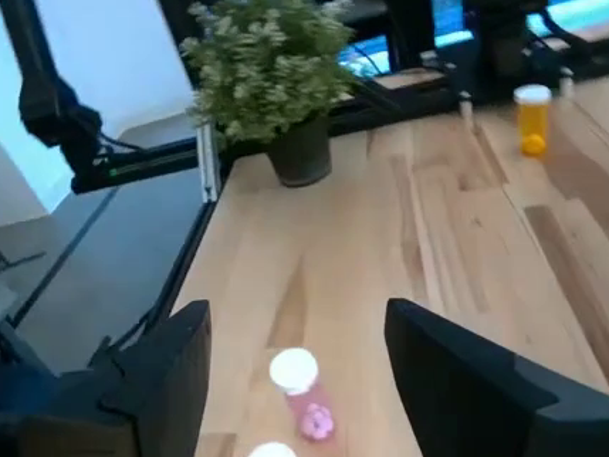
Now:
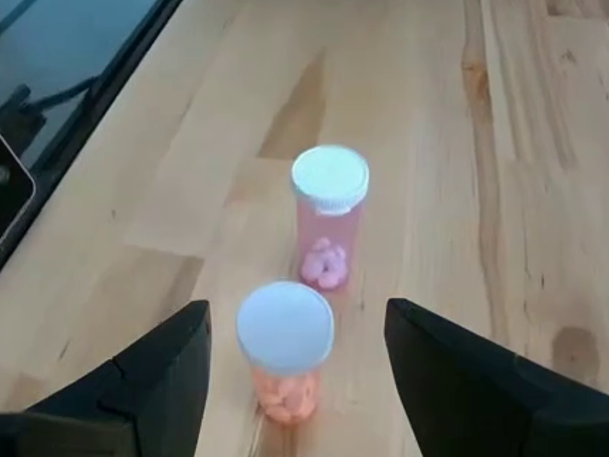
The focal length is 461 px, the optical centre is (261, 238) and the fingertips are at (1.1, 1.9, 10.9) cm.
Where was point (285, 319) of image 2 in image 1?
out of view
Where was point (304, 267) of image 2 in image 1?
[302, 427]
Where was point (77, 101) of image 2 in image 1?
[140, 332]
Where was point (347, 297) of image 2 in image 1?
[336, 444]
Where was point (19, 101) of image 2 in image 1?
[105, 346]
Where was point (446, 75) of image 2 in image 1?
[390, 255]
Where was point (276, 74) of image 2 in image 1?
[272, 280]
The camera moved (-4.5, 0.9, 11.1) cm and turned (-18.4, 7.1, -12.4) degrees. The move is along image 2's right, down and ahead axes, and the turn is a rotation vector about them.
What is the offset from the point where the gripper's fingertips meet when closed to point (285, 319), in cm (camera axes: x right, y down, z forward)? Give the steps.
Same point in image 1: out of view, so can't triangulate
Depth: about 12.5 cm
Right of the camera = (x - centre x) * depth / focal length = (285 - 261) * 12.5 / 461 = 0.7 cm
Down from the camera = (y - centre y) * depth / focal length = (319 - 238) * 12.5 / 461 = 2.2 cm
From the fingertips = (right, down, depth) - fingertips = (0.7, 2.2, 12.5) - (1.1, 1.9, 10.9) = (-0.4, 0.3, 1.6) cm
Between the fingers? maybe
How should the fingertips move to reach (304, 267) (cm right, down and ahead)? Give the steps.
Same point in image 1: (302, 427)
Lens distortion: small
With the camera's turn undone = (302, 427) rotated by (18.4, -7.1, 12.4) degrees = (221, 268)
Disparity in x = 221 - 304 = -83 px
Pixels from centre = 221 - 261 = -40 px
Depth = (focal length * move right - pixels from centre * move ahead) / disparity = (461 * (-4.5) - (-40) * 11.1) / (-83) = (-2074.5 - (-444)) / (-83) = -1630.5 / (-83) = 19.6 cm
Right of the camera = (x - centre x) * depth / focal length = (304 - 261) * 19.6 / 461 = 1.8 cm
Down from the camera = (y - centre y) * depth / focal length = (267 - 238) * 19.6 / 461 = 1.2 cm
From the fingertips = (right, down, depth) - fingertips = (1.8, 1.2, 19.6) - (1.1, 1.9, 10.9) = (0.7, -0.7, 8.7) cm
Between the fingers? no
